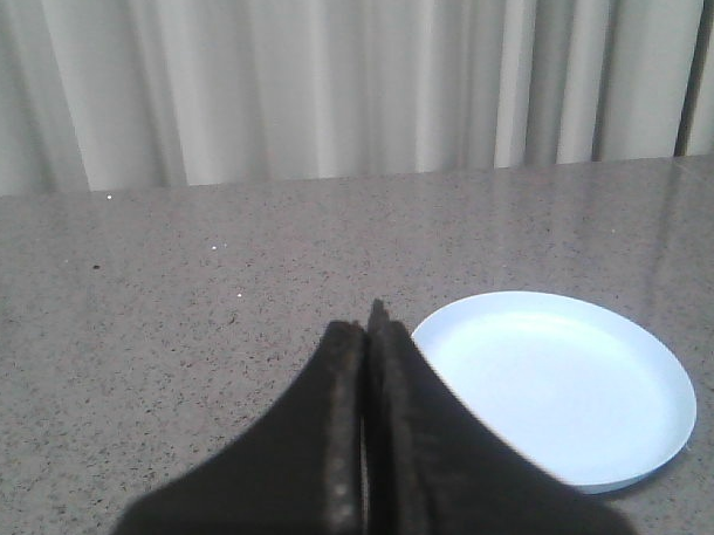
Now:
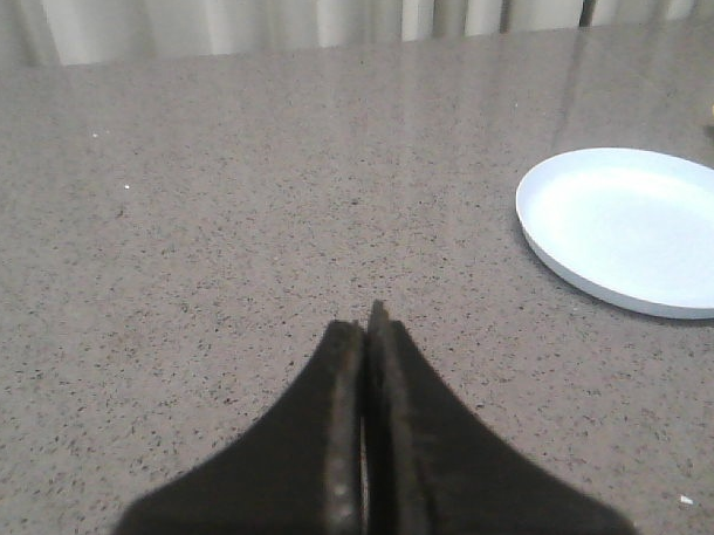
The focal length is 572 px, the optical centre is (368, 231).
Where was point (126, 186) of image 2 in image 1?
[240, 296]
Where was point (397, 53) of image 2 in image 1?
[490, 179]
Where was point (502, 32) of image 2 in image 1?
[595, 160]
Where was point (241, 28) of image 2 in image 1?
[347, 156]
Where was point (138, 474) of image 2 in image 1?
out of view
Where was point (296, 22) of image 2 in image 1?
[396, 151]
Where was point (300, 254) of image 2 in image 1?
hidden
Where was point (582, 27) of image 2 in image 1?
[677, 157]
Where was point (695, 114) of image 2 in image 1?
out of view
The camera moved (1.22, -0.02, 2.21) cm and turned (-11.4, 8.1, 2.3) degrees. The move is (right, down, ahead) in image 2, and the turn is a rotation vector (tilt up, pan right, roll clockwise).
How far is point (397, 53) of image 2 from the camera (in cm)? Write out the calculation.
In image 1: (490, 179)
Lens distortion: small
Corrected for the turn = (490, 179) rotated by (11.4, -8.1, -2.3) degrees = (406, 59)
Shift in x = 406 - 397 = 9 px, too small to triangulate
Estimated depth ≈ 71.3 cm
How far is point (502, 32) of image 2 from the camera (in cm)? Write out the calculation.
In image 1: (595, 160)
Lens distortion: small
Corrected for the turn = (595, 160) rotated by (11.4, -8.1, -2.3) degrees = (508, 38)
Shift in x = 508 - 502 = 6 px, too small to triangulate
Estimated depth ≈ 79.5 cm
